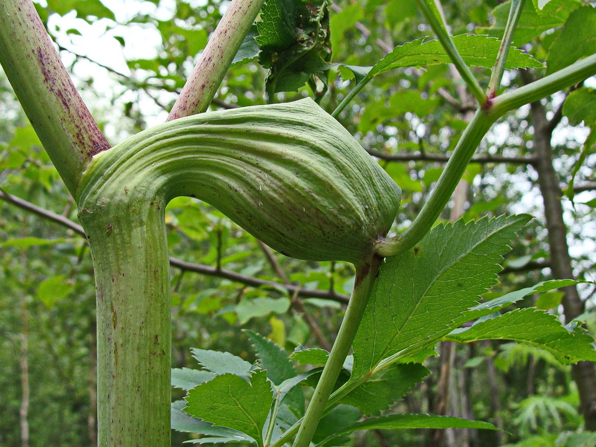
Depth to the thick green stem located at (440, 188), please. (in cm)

~19.5 cm

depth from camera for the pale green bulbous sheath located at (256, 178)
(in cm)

~20.2 cm

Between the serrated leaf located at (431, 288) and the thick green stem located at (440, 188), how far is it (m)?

~0.036 m

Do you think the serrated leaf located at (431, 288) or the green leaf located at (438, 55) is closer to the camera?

The serrated leaf

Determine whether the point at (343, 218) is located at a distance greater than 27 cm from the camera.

No

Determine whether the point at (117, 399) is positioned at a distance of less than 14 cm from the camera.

No

